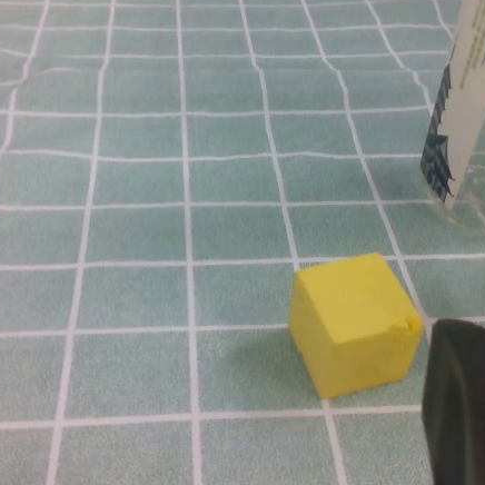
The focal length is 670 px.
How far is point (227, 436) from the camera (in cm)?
23.5
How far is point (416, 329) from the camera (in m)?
0.23
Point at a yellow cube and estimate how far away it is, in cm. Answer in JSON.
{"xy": [353, 324], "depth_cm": 22.7}
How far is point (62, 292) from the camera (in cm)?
28.3
